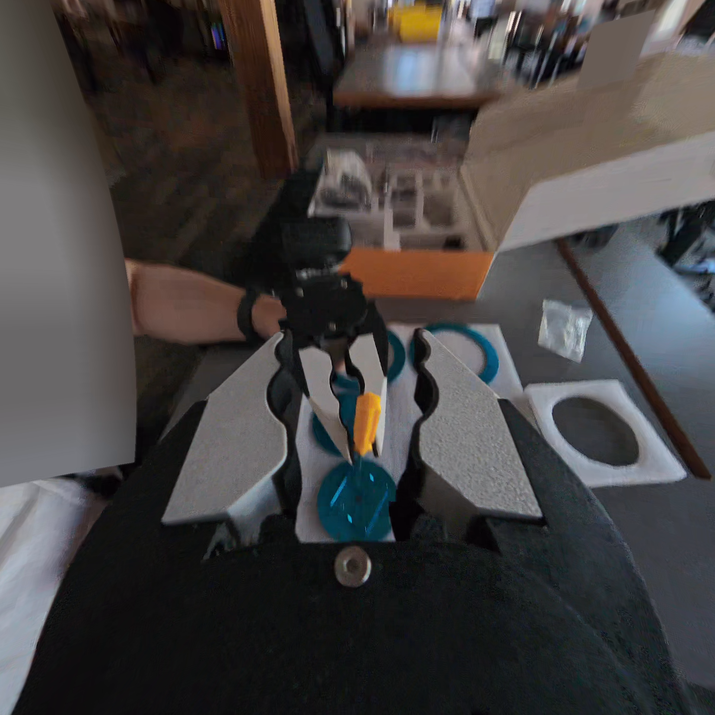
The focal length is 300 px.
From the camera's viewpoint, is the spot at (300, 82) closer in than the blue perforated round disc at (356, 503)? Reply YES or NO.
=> NO.
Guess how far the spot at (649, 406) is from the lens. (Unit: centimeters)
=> 36.8 cm.
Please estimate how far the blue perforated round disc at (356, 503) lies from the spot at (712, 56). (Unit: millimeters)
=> 768 mm.
